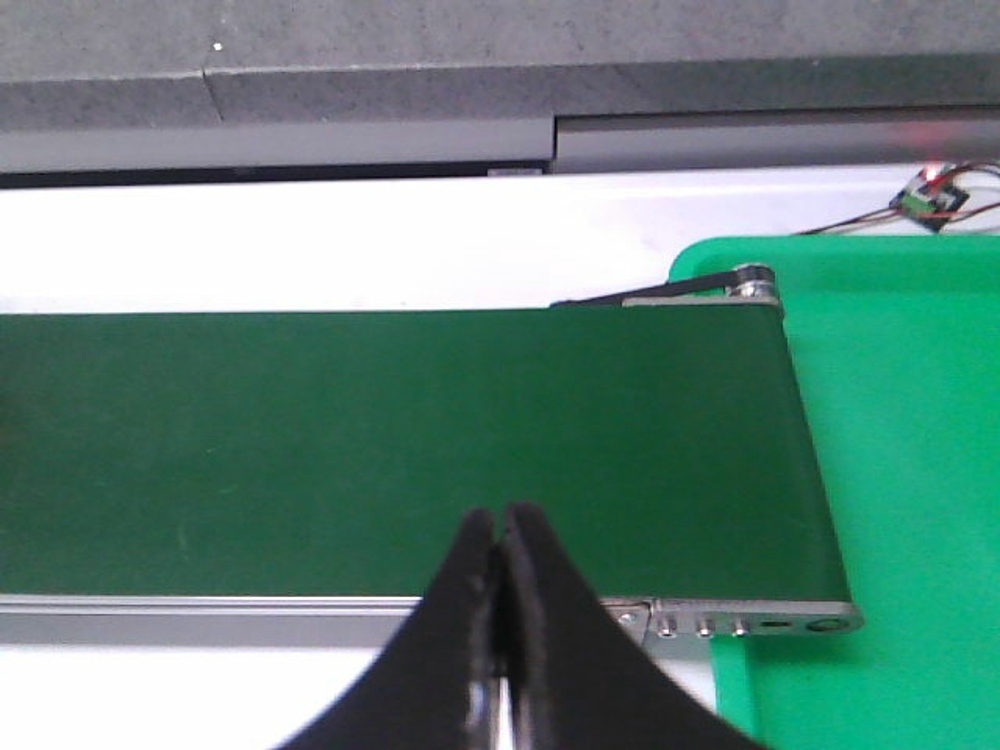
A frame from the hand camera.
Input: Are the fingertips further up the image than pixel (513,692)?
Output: yes
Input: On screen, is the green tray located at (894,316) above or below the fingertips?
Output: above
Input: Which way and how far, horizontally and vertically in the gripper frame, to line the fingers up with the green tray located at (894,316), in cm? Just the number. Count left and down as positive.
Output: (-22.9, 6.6)
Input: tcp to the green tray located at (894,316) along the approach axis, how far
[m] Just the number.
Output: 0.338
